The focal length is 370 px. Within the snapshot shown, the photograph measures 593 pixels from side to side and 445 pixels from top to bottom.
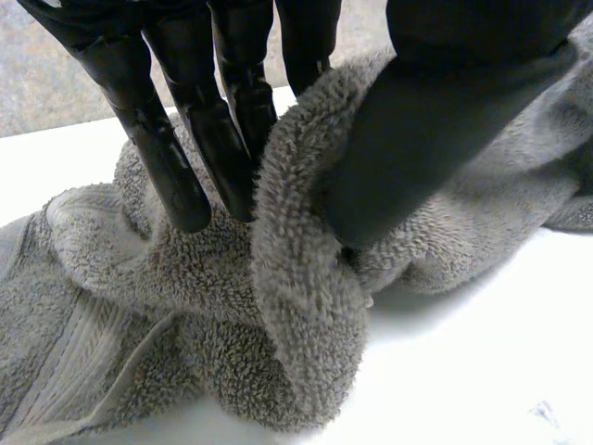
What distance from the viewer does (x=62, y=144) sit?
1.713 feet

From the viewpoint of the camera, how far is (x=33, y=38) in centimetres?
53.7

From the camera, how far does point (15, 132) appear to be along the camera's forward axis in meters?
0.58

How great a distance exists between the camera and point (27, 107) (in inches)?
22.54

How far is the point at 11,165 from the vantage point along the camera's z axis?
0.46 metres

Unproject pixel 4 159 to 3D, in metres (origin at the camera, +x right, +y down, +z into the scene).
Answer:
(-0.393, -0.088, 0.483)

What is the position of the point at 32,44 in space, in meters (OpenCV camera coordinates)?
(-0.395, -0.271, 0.539)

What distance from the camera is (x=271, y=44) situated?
67.4 cm

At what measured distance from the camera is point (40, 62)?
1.814ft

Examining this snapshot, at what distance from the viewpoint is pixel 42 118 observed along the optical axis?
1.925ft

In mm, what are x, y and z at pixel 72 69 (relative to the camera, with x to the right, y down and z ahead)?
(-357, -249, 573)

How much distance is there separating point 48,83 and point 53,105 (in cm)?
3.3

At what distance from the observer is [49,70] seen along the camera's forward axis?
56.2 centimetres
